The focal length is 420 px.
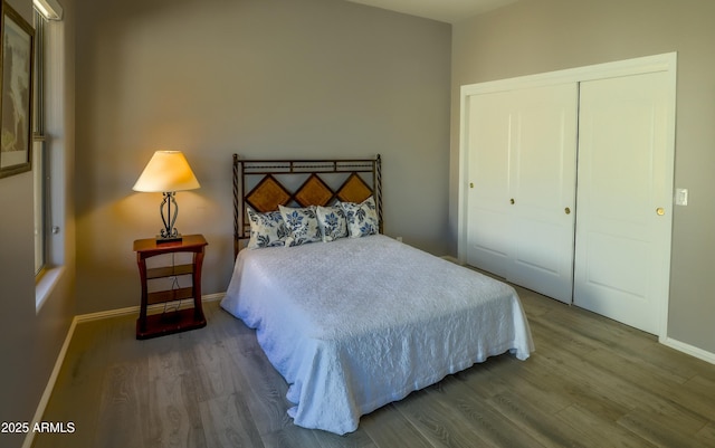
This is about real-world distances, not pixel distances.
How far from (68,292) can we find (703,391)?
4.32m

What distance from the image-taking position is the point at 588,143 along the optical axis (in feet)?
11.9

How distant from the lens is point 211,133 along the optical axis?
3764 mm

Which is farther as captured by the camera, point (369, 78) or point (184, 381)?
point (369, 78)

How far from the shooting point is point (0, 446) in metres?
1.60

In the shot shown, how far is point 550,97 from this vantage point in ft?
12.8

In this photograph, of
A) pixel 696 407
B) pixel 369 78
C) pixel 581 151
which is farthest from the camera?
pixel 369 78

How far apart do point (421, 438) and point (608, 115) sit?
2.96 m

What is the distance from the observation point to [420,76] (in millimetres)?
4820

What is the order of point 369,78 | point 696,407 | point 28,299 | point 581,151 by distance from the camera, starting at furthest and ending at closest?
1. point 369,78
2. point 581,151
3. point 696,407
4. point 28,299

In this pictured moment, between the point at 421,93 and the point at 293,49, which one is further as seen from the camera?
the point at 421,93

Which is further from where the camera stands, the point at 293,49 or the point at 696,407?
the point at 293,49

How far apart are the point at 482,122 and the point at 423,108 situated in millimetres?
682

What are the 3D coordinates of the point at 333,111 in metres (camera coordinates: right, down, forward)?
(-0.25, -1.17, 4.32)

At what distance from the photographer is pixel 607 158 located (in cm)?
350

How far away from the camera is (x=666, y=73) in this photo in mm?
3035

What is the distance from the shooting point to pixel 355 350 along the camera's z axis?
221 centimetres

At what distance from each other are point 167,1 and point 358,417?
3.53 m

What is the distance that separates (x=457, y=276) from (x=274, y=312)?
51.4 inches

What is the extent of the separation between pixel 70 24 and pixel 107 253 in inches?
69.6

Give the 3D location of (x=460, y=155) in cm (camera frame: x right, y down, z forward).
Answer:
(123, -81, 499)

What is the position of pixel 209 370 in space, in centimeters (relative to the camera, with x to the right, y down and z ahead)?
(-97, 96, 274)

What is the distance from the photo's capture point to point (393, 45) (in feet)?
15.1
